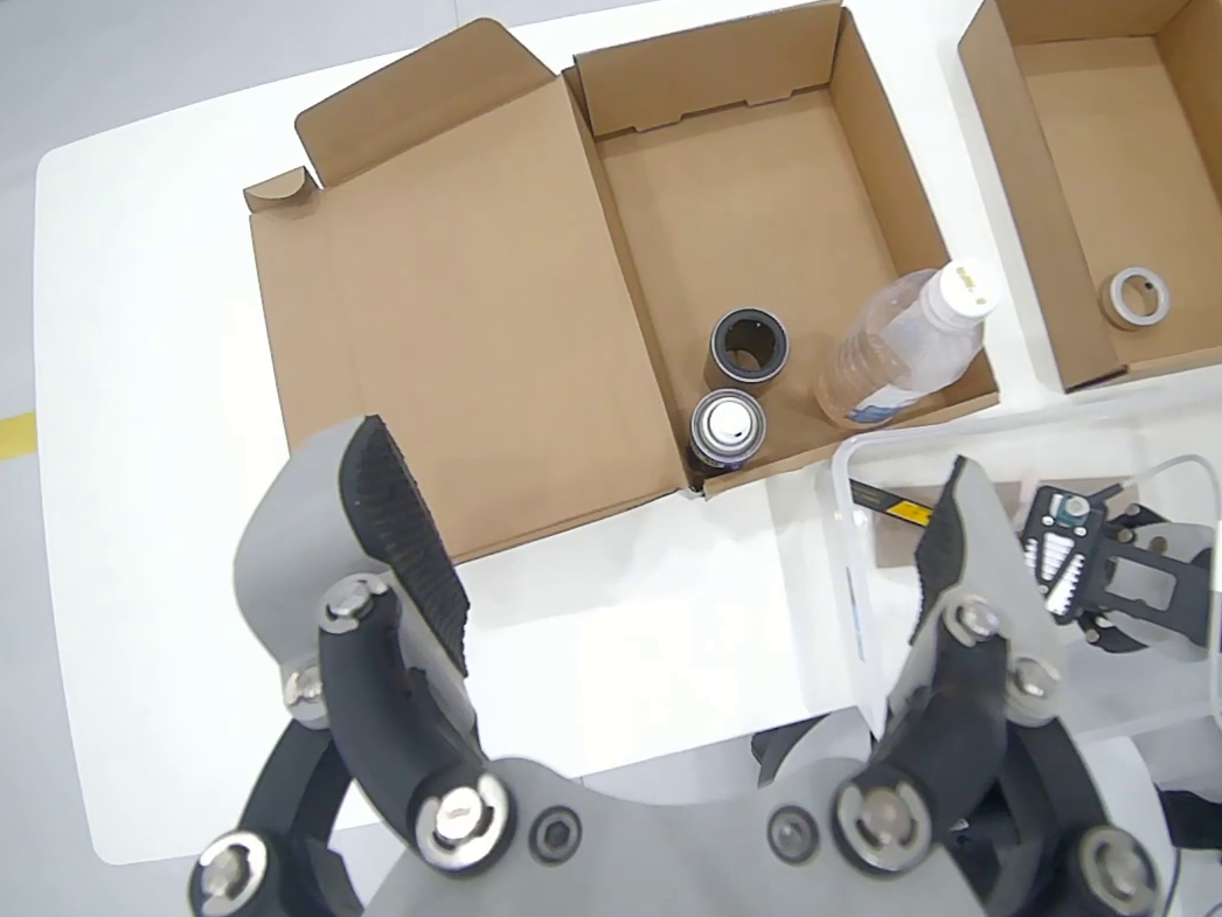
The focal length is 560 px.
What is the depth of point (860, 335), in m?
0.316
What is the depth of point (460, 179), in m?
0.397
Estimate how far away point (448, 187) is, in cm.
39.8
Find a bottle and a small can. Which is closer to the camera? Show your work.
Bottle: at (917, 334), depth: about 27.7 cm
Small can: at (726, 437), depth: about 32.0 cm
Comparison: 27.7 < 32.0
Closer: bottle
